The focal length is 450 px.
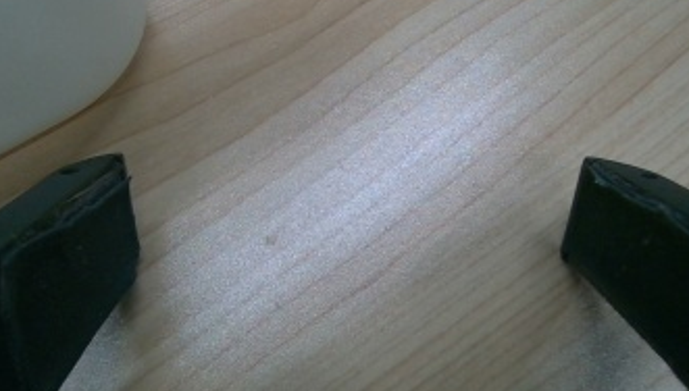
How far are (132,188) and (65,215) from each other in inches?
1.54

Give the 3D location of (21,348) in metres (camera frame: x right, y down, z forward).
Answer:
(-0.042, 0.020, 0.057)

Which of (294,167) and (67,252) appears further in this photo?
(294,167)

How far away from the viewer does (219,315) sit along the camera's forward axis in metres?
0.10

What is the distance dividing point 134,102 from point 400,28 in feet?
0.24

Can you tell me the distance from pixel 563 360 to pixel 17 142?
0.13 meters

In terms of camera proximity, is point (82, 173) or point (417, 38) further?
point (417, 38)

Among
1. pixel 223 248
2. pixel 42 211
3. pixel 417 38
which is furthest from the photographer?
pixel 417 38

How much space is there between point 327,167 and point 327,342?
1.57 inches

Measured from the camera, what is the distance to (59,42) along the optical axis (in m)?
0.09

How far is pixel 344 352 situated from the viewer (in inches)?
3.77

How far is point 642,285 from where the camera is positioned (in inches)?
2.93

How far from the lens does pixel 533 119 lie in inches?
4.61

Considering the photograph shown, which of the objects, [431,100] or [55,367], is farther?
[431,100]

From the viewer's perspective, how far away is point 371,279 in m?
0.10

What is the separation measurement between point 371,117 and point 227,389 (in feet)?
0.23

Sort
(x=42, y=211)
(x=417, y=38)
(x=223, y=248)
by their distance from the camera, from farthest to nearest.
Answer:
(x=417, y=38), (x=223, y=248), (x=42, y=211)

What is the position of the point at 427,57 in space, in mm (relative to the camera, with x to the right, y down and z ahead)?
(22, -37, 121)

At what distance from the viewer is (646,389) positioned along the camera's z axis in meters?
0.10

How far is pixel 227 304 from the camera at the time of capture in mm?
97

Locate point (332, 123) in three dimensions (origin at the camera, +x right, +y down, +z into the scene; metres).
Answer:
(-0.003, -0.018, 0.112)

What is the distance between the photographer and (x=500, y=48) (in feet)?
0.41

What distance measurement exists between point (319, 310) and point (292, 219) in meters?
0.02
